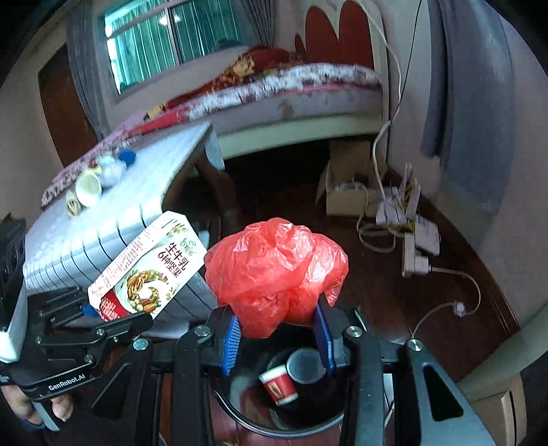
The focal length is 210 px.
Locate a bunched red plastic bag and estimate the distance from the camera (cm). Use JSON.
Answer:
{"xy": [277, 268], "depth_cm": 9.4}

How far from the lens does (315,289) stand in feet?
0.332

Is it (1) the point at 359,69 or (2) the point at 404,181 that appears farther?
(2) the point at 404,181

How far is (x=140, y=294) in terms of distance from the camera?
134mm

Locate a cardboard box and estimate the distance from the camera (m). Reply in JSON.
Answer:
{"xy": [346, 192], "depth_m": 0.726}

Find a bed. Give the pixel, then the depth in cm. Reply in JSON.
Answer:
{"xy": [291, 96], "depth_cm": 63.8}

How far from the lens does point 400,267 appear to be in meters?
0.572

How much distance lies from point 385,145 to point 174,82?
2025mm

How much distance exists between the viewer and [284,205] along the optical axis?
90.5 cm

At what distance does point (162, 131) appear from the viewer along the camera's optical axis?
634 mm

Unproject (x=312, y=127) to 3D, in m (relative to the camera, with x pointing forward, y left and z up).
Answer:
(0.741, -0.142, 0.429)

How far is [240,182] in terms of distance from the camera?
106.0 centimetres

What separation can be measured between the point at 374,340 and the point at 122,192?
408 millimetres

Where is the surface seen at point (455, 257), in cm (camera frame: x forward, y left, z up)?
(52.4, -61.7, -7.1)

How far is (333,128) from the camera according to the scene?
0.756 metres

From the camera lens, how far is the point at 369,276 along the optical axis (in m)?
0.582

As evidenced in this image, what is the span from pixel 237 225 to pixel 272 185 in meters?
0.392

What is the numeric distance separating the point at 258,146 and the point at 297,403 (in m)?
0.833

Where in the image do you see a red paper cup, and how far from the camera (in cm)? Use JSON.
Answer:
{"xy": [277, 384], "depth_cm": 36.3}

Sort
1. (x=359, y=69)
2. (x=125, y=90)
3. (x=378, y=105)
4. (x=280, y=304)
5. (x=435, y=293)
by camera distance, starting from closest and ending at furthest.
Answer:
(x=280, y=304) → (x=435, y=293) → (x=359, y=69) → (x=378, y=105) → (x=125, y=90)

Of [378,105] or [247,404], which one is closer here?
[247,404]

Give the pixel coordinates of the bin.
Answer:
(240, 412)
